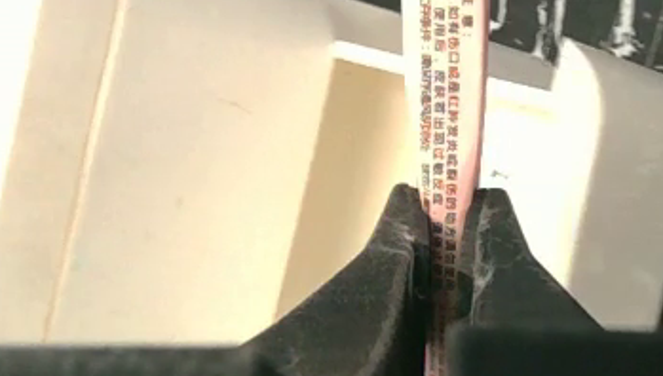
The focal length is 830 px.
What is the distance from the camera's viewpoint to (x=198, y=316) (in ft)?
0.86

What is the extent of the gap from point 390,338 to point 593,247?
150 millimetres

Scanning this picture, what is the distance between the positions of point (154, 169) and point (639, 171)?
135 mm

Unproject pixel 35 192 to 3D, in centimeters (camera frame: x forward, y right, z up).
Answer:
(21.6, -6.9, 0.0)

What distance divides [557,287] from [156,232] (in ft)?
0.54

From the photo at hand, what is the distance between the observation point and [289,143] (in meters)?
0.27

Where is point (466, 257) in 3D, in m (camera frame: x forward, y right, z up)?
(0.110, 0.018, -0.009)

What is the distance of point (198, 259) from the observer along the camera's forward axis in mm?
256

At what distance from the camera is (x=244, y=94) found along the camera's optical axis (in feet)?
0.82

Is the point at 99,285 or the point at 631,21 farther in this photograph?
the point at 631,21

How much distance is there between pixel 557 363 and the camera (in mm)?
33

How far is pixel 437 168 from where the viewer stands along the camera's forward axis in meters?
0.13

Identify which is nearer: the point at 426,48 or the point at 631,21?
the point at 426,48

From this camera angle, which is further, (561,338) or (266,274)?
(266,274)

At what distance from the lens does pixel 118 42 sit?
8.59 inches

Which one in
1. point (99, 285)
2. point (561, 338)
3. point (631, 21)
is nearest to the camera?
point (561, 338)

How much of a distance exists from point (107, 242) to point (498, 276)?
156mm

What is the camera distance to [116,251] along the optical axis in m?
0.24

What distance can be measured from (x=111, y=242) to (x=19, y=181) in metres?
0.03

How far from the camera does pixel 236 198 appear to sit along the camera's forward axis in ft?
0.85

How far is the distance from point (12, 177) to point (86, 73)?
0.097ft

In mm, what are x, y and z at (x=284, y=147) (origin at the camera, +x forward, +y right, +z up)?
(265, -14, 13)

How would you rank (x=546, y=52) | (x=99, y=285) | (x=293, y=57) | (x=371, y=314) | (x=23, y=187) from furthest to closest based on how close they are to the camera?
(x=546, y=52) > (x=293, y=57) > (x=99, y=285) > (x=23, y=187) > (x=371, y=314)
